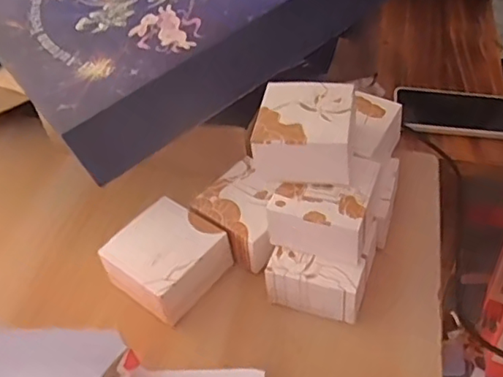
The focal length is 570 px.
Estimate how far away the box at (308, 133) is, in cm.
53.7
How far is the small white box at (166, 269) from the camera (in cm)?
54.9
